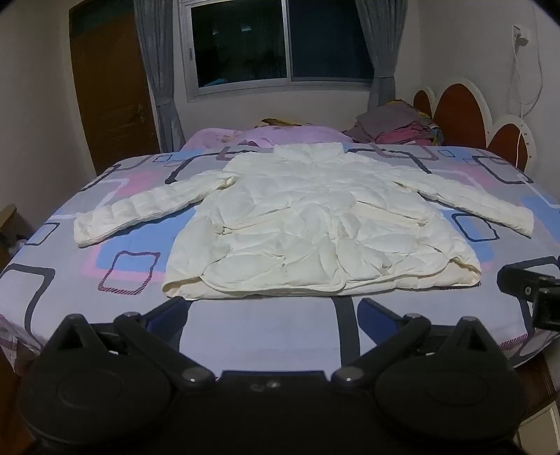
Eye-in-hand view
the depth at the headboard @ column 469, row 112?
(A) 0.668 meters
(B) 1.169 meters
B
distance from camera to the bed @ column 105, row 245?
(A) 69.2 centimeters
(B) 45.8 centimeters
B
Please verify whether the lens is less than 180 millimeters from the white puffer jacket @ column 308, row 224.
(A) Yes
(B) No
B
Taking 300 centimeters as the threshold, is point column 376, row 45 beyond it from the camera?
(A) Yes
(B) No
B
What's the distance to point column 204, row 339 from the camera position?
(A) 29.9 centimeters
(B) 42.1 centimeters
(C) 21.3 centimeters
A
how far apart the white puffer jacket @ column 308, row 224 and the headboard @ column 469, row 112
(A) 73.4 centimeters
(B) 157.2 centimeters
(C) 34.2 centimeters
B
